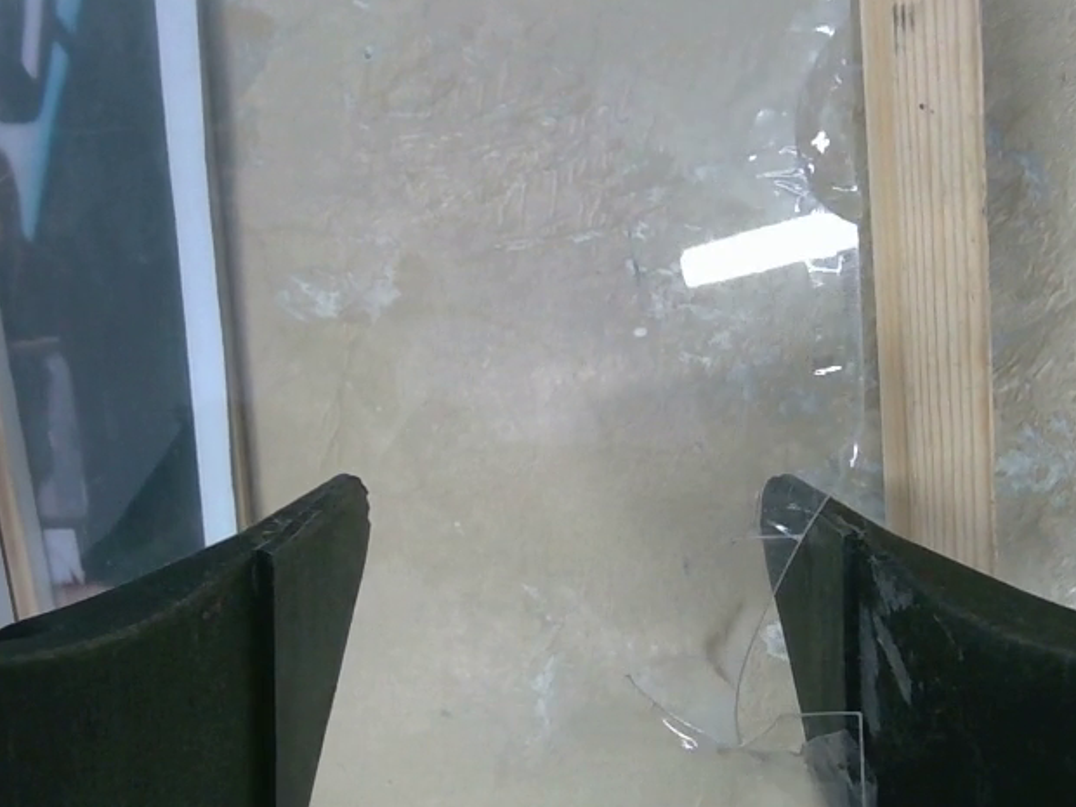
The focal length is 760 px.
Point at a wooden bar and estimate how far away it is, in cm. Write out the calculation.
Location: (918, 278)
Endpoints: (874, 280), (987, 275)
Size in the image = sqrt((987 - 874)^2 + (280 - 275)^2) = 113 px
Physical size ≈ 2.1 cm
Distance = focal length * physical size / size in the image = 760 * 2.1 / 113 = 14.1 cm
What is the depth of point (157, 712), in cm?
7.4
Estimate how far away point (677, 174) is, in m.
0.179
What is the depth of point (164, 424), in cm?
25.0
